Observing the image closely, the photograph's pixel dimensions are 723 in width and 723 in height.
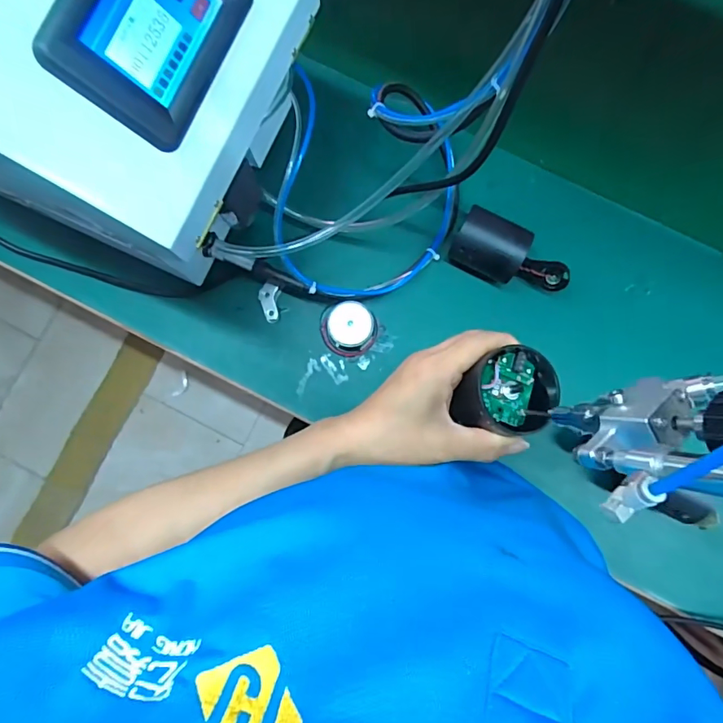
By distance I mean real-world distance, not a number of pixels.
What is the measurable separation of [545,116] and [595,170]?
0.094 m

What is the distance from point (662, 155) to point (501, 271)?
284mm

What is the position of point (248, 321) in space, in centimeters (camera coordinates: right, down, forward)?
(-11.6, -4.1, 49.2)

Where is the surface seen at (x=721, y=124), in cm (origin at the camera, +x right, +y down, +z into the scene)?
(39.3, -25.9, 52.2)

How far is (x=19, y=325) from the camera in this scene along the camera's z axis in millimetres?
1230

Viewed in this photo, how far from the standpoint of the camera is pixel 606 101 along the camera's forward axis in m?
0.580

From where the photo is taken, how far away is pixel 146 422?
1210 mm

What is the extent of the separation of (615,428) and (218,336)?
1.291 ft

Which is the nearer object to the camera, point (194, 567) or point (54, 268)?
point (194, 567)

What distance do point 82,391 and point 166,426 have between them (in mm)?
254

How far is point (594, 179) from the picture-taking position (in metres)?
0.600

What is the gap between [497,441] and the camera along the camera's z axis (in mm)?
295

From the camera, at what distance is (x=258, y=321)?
48.9cm

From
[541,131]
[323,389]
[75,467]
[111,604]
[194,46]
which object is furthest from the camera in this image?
[75,467]

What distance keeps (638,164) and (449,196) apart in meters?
0.268

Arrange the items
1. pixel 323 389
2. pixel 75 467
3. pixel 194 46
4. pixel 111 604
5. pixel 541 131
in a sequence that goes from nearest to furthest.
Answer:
pixel 111 604 < pixel 194 46 < pixel 323 389 < pixel 541 131 < pixel 75 467

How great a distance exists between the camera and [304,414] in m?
0.483

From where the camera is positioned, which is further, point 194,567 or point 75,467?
point 75,467

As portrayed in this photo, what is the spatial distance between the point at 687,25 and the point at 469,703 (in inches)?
26.88

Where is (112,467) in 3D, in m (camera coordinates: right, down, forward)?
(-0.620, 0.265, 1.194)

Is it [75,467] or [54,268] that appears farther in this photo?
[75,467]

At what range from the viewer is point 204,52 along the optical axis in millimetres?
285

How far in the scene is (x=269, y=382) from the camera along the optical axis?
0.488 meters
